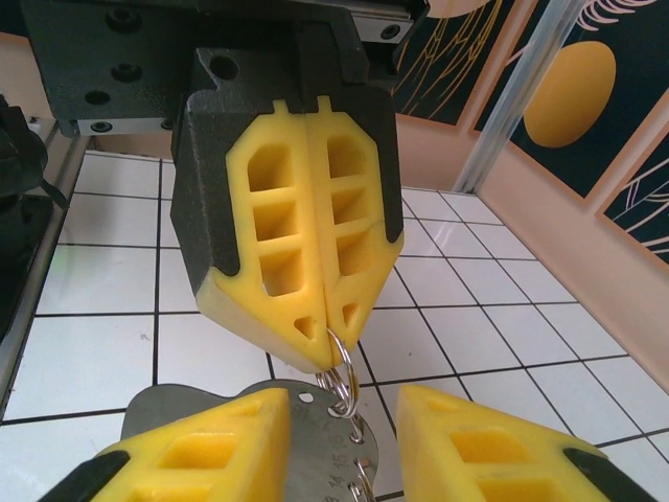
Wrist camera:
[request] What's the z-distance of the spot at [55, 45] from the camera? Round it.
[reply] 3 inches.
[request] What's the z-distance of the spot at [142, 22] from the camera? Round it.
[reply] 3 inches.
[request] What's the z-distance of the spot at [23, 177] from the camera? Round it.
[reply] 13 inches.
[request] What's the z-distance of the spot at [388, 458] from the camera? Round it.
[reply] 14 inches.
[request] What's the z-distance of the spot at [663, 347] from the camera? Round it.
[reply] 22 inches.
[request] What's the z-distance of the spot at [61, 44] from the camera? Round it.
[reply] 3 inches.
